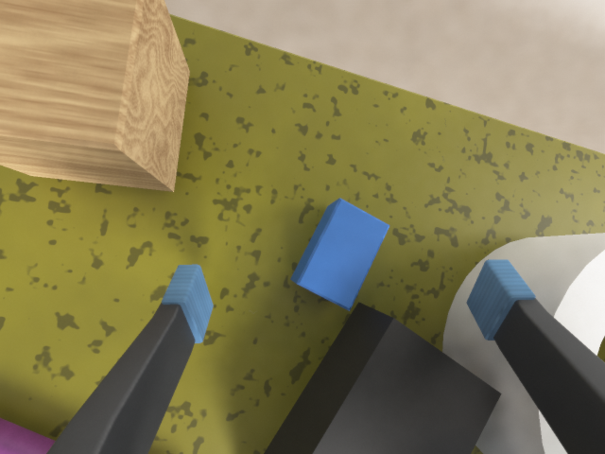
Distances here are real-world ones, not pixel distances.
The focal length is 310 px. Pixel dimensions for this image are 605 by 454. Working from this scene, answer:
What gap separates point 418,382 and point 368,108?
0.116 metres

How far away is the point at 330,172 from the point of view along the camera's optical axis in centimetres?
13.9

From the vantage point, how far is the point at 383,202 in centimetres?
14.1

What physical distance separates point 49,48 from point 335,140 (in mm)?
101

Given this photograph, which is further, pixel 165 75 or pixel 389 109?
pixel 389 109

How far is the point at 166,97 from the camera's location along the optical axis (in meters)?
0.106

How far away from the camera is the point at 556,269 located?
10.7cm

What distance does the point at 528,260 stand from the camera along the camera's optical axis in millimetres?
121

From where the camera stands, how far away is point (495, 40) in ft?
1.731

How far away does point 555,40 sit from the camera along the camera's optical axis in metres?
0.502

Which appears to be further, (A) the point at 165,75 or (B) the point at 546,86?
(B) the point at 546,86

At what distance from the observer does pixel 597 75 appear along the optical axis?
1.806ft

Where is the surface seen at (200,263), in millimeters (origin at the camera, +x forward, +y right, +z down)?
(127, -42, 15)

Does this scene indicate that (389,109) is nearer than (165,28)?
No

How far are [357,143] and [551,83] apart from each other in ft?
2.256

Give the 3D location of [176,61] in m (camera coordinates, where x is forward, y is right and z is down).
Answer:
(0.112, -0.046, -0.061)

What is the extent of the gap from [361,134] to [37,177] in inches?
5.35
